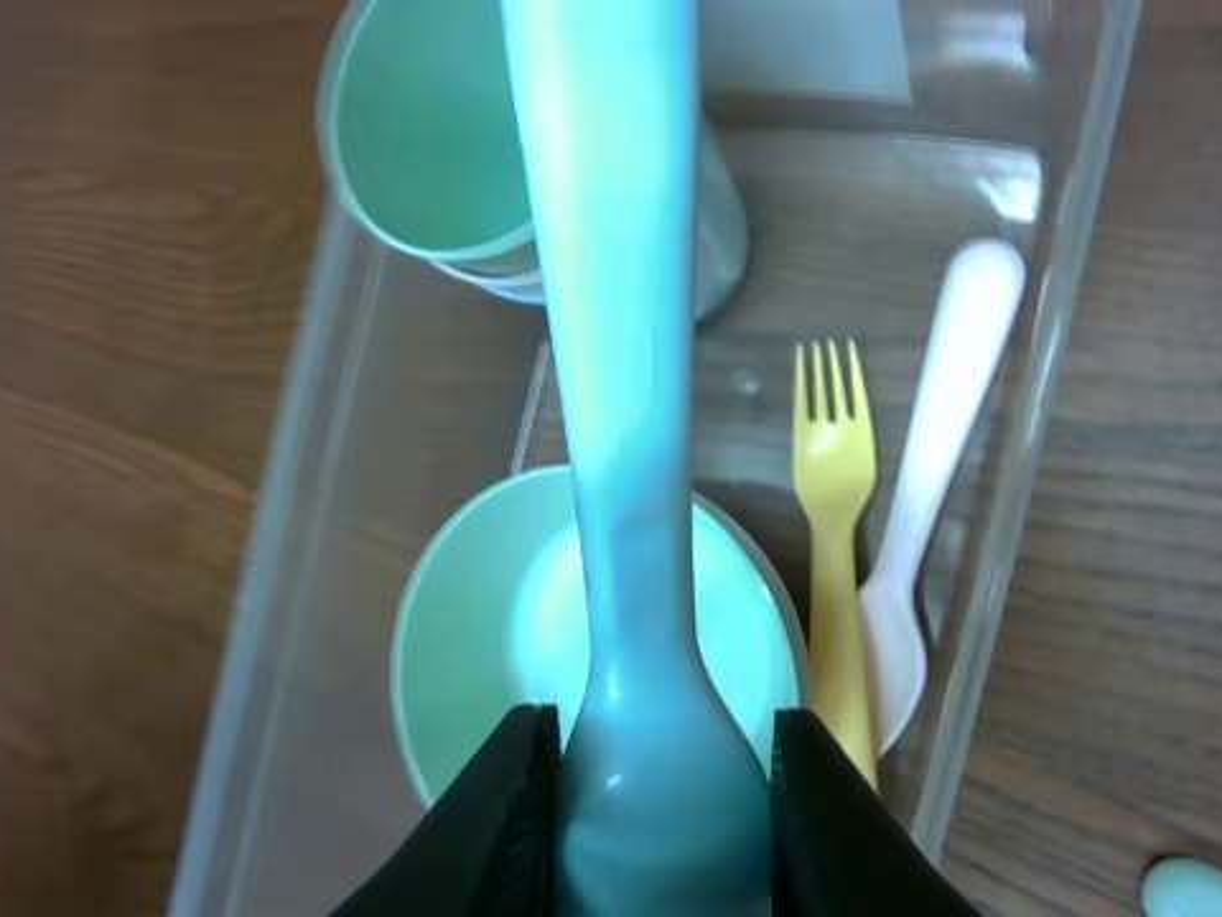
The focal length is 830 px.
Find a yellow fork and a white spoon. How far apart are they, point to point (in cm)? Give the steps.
Yellow fork: at (831, 431), depth ≈ 26.1 cm
White spoon: at (983, 284), depth ≈ 24.0 cm
Difference in the image plane ≈ 5.9 cm
Depth difference = 26.1 - 24.0 = 2.1 cm
Distance = sqrt(difference in the image plane^2 + depth difference^2) = sqrt(5.9^2 + 2.1^2) = 6.3 cm
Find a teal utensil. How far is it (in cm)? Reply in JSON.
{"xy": [660, 798], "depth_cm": 8.3}
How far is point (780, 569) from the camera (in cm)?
26.8
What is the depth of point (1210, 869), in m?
0.213
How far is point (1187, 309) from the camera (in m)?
0.228
